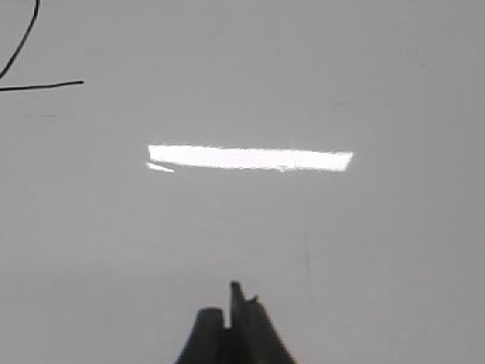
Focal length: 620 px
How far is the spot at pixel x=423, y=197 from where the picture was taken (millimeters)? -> Around 368 mm
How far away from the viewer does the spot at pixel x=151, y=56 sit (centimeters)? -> Around 36.2 cm
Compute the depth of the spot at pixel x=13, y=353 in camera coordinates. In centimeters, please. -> Around 35.0 cm
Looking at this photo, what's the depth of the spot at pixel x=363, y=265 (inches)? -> Around 14.4 in
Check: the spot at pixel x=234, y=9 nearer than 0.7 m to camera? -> Yep
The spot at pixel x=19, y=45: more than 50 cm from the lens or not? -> Nope
